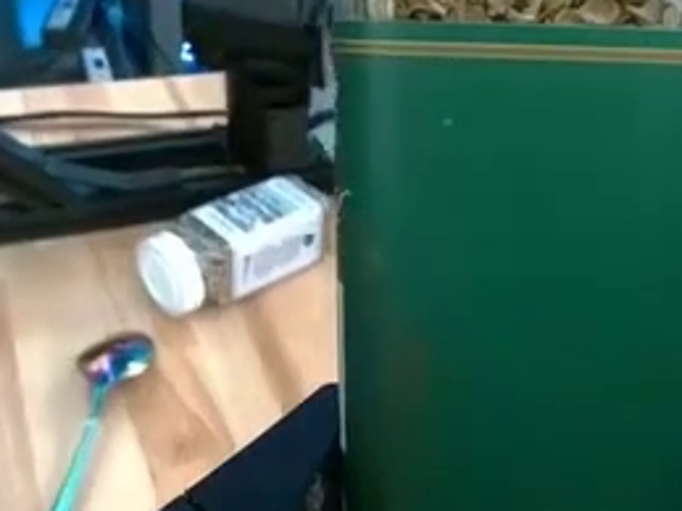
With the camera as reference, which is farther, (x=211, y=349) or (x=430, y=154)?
(x=211, y=349)

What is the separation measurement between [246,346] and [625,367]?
40.8 cm

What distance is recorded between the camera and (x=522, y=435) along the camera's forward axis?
0.253ft

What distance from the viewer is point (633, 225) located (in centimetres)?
7.1

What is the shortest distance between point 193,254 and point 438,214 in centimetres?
41.0

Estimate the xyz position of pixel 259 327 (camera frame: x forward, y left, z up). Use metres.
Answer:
(0.486, 0.043, -0.040)

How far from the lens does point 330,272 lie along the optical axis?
52.8cm

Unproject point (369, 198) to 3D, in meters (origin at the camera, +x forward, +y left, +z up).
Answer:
(0.075, -0.003, 0.005)

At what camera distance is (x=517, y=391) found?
76 mm

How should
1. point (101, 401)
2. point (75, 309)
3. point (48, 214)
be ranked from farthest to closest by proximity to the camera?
point (48, 214), point (75, 309), point (101, 401)

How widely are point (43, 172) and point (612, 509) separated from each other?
495 mm

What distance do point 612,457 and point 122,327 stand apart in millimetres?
428

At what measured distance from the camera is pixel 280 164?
56.5 cm

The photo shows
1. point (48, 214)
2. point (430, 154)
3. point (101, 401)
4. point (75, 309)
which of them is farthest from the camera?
point (48, 214)

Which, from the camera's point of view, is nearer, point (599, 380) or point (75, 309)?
point (599, 380)

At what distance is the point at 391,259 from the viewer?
0.076m

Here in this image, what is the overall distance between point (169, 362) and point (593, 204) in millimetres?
410

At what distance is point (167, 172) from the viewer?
1.843 ft

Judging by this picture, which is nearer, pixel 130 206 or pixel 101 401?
pixel 101 401

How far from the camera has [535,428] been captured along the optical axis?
0.252ft

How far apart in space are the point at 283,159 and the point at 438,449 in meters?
0.495

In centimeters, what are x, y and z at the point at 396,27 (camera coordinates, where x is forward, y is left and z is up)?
(7.1, -0.5, 1.9)

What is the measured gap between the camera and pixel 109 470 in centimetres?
40.6
